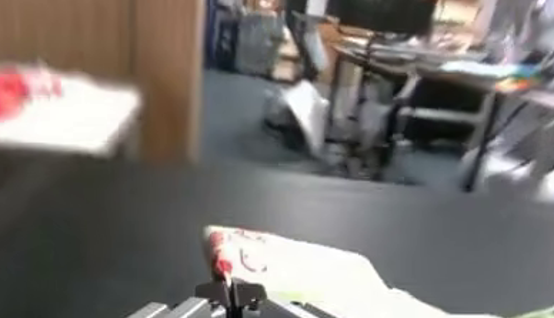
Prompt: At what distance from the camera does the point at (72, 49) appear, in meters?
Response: 1.32 m.

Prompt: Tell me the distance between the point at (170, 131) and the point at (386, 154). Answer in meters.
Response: 1.48 m.

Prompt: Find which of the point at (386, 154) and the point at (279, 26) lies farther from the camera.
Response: The point at (279, 26).

